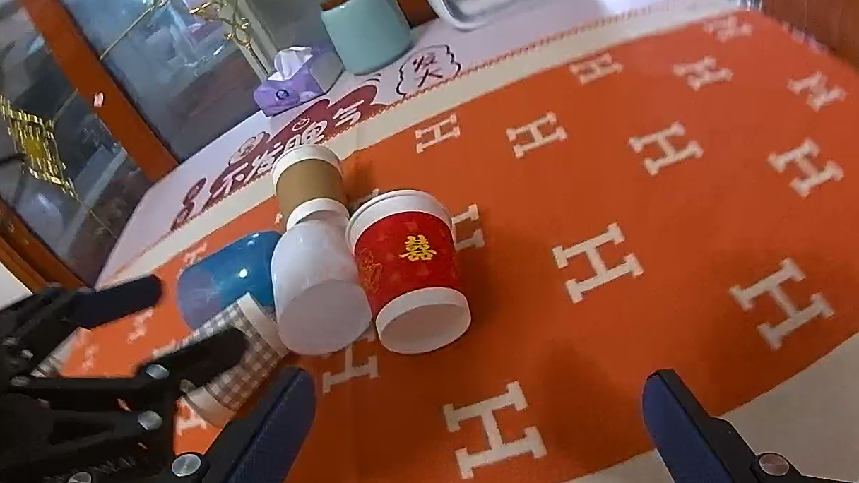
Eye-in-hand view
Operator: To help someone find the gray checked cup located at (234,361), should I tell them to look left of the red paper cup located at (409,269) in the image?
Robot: Yes.
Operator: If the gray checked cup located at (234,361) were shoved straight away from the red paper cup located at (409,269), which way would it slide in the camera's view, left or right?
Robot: Left.
